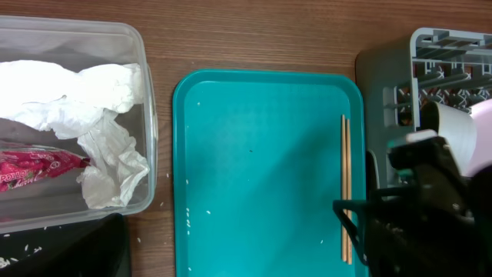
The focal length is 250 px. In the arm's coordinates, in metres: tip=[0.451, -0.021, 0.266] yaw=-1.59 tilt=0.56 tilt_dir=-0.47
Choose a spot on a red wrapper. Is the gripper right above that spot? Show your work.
Red wrapper: pixel (31, 162)
Spot straight below the gripper: (194, 170)
Error right in the picture ~ -0.163 m
Error up in the picture ~ 0.015 m
Picture right, in the arm's axes = (cos(yaw), sin(yaw)) = (cos(-1.59), sin(-1.59)) = (-0.019, -1.000)
Picture up, in the arm's axes = (-sin(yaw), cos(yaw)) = (1.000, -0.019)
Move = error right * picture right + error up * picture up = -0.163 * (-0.019, -1.000) + 0.015 * (1.000, -0.019) = (0.018, 0.163) m
Goal = tip + move = (0.451, -0.021) + (0.018, 0.163) = (0.469, 0.142) m
Length of the move = sqrt(0.018**2 + 0.163**2) = 0.164 m
Lined up (within 0.02 m)? 0.164 >= 0.02, so no
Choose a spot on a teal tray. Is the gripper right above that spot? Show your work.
Teal tray: pixel (257, 128)
Spot straight below the gripper: (194, 170)
Error right in the picture ~ 0.092 m
Error up in the picture ~ 0.064 m
Picture right, in the arm's axes = (cos(yaw), sin(yaw)) = (cos(-1.59), sin(-1.59)) = (-0.019, -1.000)
Picture up, in the arm's axes = (-sin(yaw), cos(yaw)) = (1.000, -0.019)
Move = error right * picture right + error up * picture up = 0.092 * (-0.019, -1.000) + 0.064 * (1.000, -0.019) = (0.062, -0.093) m
Goal = tip + move = (0.451, -0.021) + (0.062, -0.093) = (0.513, -0.114) m
Length of the move = sqrt(0.062**2 + (-0.093)**2) = 0.112 m
Lined up (within 0.02 m)? 0.112 >= 0.02, so no
